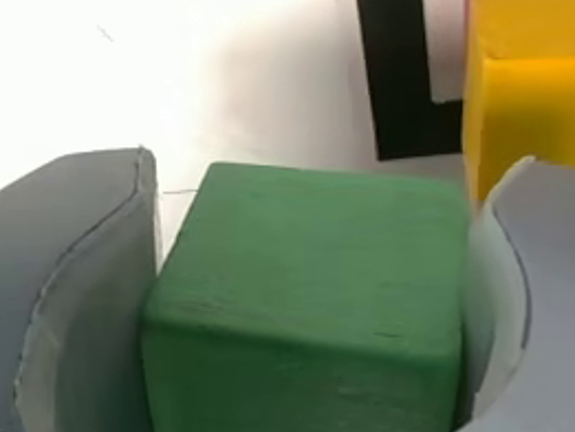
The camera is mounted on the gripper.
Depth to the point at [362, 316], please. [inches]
About 4.3 inches
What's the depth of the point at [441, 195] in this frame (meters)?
About 0.128 meters
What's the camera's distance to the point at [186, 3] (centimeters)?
About 25.5 centimeters
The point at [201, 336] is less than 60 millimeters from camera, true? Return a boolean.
False
